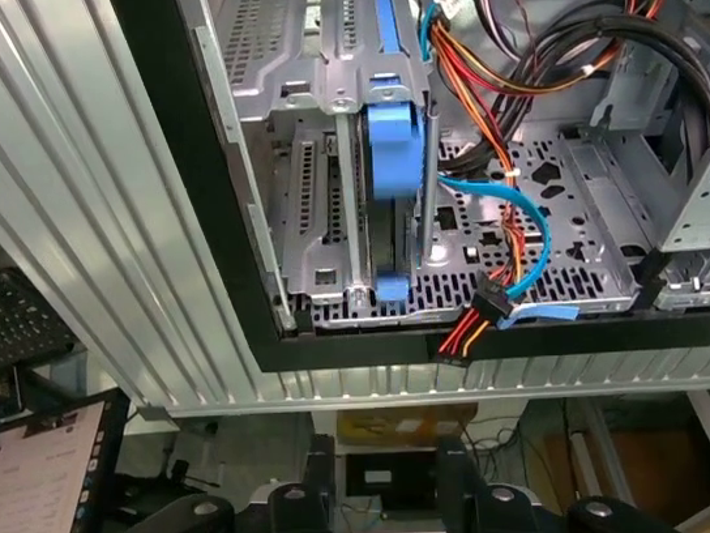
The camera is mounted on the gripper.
The range from the camera to the disk seen at [393, 153] is 21.1 cm.
From the camera's viewpoint, the farther of the loose plug seen at [491, 301] and the drive cage seen at [295, 186] is the drive cage.
From the lens, the case seen at [218, 265] is about 24.1 cm away.
